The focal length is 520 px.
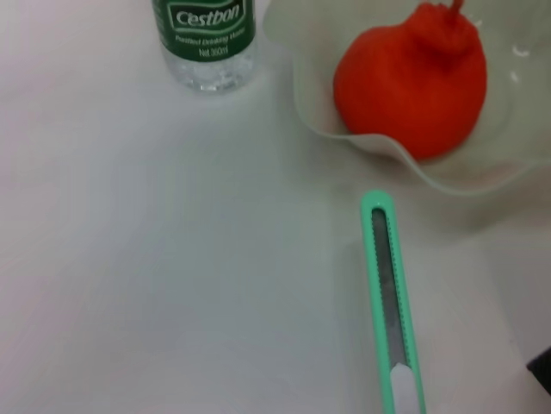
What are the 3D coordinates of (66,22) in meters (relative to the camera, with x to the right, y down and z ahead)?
(-0.151, -0.130, 0.369)

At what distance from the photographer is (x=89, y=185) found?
0.296 metres

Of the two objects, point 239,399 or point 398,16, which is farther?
point 398,16

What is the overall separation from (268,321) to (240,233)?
0.051m

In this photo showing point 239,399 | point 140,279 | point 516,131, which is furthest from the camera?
point 516,131

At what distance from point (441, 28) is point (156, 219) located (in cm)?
17.8

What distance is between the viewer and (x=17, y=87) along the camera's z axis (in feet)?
1.103

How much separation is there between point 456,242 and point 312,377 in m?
0.106

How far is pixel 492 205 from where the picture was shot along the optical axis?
291mm

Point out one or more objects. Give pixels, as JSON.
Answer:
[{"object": "art knife", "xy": [392, 302]}]

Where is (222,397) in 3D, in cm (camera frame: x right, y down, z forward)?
(-2.6, 8.5, 23.6)

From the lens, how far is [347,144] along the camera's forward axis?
31.4 cm

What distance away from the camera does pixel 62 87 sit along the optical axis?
0.336 meters

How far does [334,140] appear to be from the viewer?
31.5cm

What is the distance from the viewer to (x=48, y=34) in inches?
14.29

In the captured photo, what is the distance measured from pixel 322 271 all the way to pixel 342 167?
0.068m

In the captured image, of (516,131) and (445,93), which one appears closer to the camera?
(445,93)

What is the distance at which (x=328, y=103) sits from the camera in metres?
0.293
